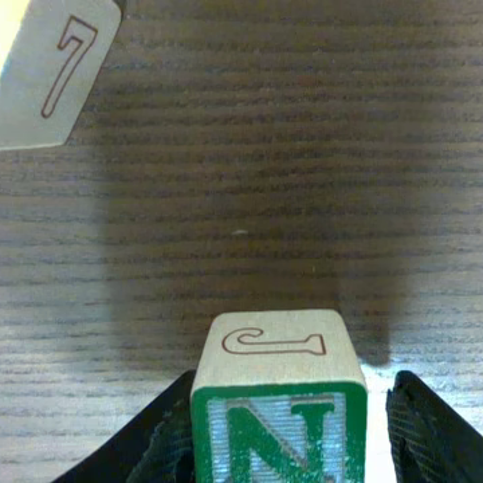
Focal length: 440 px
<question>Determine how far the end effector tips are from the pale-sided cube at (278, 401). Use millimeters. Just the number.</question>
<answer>24</answer>
